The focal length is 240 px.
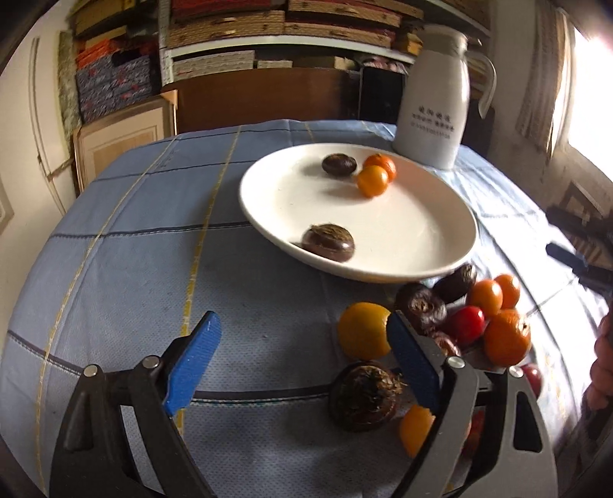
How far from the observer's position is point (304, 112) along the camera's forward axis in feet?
3.256

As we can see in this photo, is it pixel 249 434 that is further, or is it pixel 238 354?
pixel 238 354

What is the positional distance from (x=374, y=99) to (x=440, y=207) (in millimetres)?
957

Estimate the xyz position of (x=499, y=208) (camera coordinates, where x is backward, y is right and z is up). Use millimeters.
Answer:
(-303, 345, 77)

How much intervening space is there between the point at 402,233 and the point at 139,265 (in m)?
0.264

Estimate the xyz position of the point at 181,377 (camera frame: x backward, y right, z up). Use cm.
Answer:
(-6.8, -4.4, -4.5)

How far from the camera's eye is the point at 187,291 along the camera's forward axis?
0.570 feet

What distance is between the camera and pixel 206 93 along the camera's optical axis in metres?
0.843

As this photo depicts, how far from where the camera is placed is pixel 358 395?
0.334 feet

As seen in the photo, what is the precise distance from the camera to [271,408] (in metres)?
0.116

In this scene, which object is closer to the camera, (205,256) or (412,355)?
(412,355)

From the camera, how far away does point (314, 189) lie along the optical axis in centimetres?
27.6

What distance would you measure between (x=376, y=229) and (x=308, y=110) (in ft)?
3.316

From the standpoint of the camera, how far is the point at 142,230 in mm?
223

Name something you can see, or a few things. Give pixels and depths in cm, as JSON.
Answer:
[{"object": "tall white thermos jug", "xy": [435, 103], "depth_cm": 30.7}, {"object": "white plate", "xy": [421, 229], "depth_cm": 23.2}, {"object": "wooden cabinet", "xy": [267, 100], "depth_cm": 92.7}]

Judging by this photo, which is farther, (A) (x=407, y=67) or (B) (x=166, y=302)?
(A) (x=407, y=67)

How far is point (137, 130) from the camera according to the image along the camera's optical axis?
0.795 metres

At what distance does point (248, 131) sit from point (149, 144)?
0.833 ft
